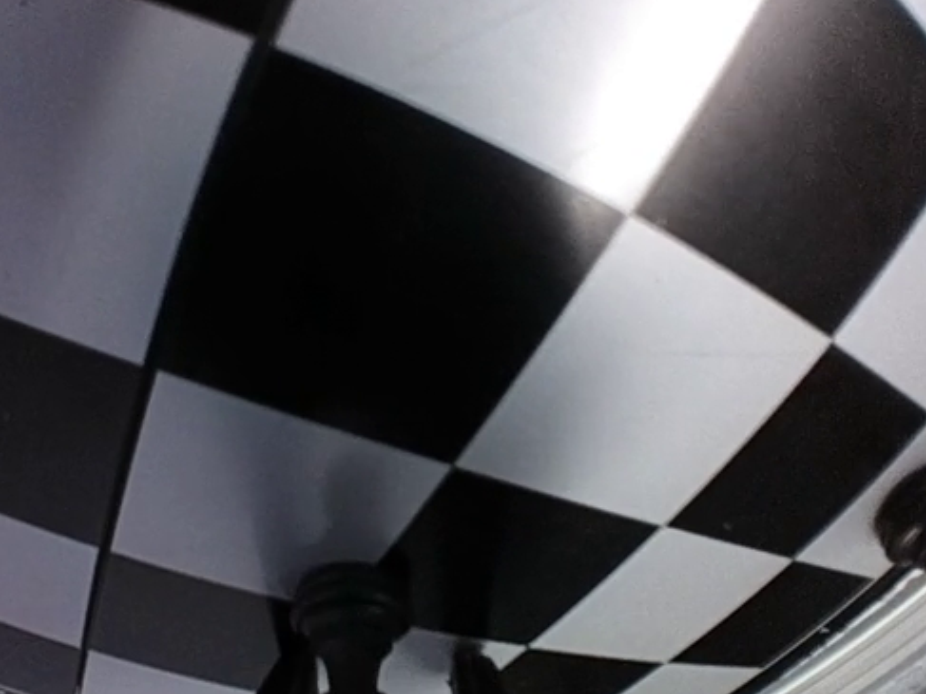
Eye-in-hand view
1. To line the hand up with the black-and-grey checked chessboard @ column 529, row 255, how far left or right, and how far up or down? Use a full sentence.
To aim the arm at the black-and-grey checked chessboard, jog it 1.2 centimeters right and 7.1 centimeters up.
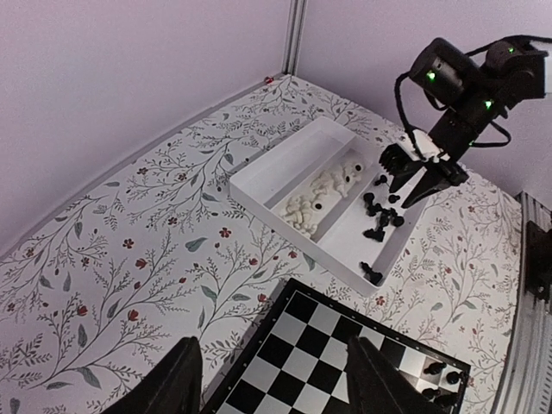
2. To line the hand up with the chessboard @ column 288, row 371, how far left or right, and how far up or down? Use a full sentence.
To aim the arm at the chessboard, jog it 1.6 centimeters right and 20.1 centimeters down.
